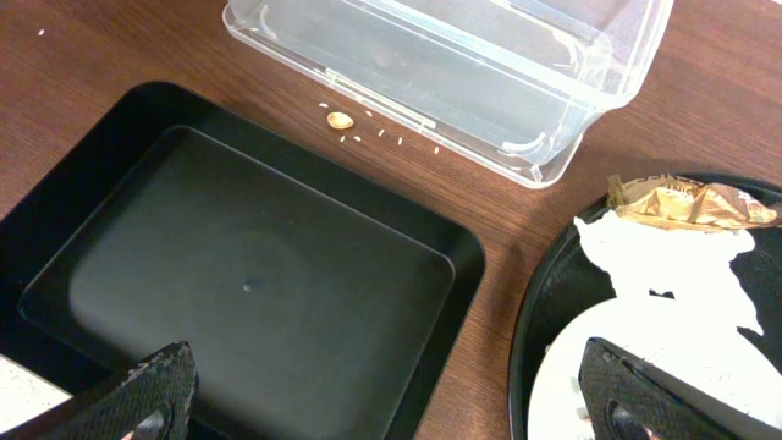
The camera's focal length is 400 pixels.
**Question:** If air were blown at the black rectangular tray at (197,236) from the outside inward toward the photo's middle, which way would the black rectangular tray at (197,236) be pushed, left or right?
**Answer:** right

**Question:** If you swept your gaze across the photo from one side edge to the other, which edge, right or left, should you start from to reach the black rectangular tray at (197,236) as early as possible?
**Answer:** left

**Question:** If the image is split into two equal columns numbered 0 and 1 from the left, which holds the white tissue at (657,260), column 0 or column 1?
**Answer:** column 1

